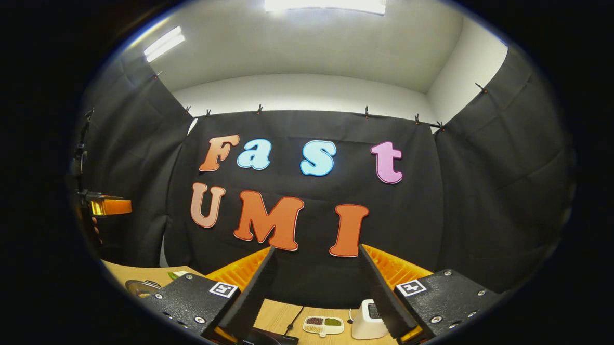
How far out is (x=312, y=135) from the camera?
0.982 metres

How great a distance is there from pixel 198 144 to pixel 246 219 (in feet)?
2.553

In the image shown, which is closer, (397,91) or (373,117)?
(373,117)

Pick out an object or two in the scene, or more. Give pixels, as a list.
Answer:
- dark cable (290,327)
- small divided dish (323,324)

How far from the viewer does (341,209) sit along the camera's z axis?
2.551 feet

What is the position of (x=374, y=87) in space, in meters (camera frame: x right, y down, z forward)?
(1.078, -1.612, 2.269)

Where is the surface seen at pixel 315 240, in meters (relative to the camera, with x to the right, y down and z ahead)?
(0.036, 0.367, 0.743)

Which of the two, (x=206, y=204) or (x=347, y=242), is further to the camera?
(x=206, y=204)

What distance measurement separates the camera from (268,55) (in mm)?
2020

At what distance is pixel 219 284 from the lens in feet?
0.212

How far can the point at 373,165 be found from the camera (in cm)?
84.8

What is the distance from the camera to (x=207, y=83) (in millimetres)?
2660

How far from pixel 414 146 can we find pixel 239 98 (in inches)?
99.93

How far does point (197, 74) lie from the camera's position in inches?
90.51

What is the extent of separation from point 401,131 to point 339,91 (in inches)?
68.75

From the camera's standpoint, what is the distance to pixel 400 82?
2158 millimetres

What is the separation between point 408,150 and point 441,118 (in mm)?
1854

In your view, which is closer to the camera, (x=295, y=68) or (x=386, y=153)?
(x=386, y=153)
